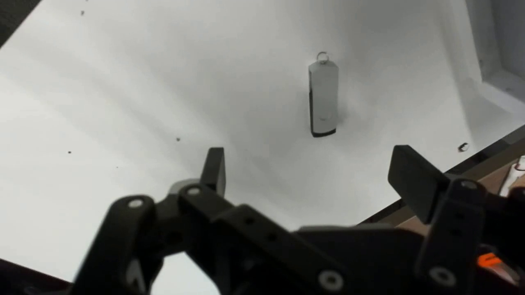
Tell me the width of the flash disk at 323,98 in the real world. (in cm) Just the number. 2.1
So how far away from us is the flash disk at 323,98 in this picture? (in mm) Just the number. 216
